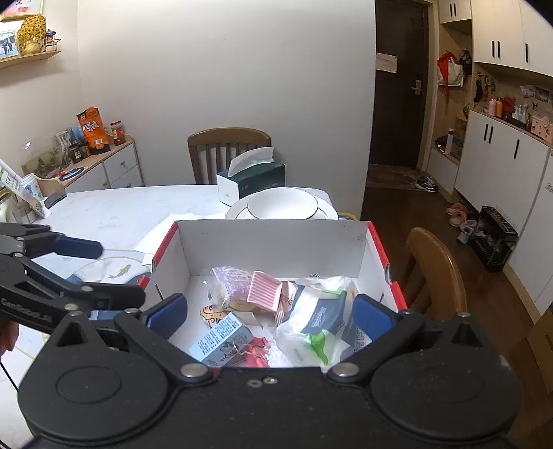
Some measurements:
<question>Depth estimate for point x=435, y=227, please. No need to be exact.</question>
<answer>Approximately 1.8 m.</answer>
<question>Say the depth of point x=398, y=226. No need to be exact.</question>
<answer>Its depth is about 1.8 m.</answer>
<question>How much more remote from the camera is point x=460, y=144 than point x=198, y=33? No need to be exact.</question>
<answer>Close to 1.0 m.</answer>
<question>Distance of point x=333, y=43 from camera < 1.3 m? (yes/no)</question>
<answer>Yes.</answer>
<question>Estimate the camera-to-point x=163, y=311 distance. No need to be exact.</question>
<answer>Depth: 0.1 m.</answer>
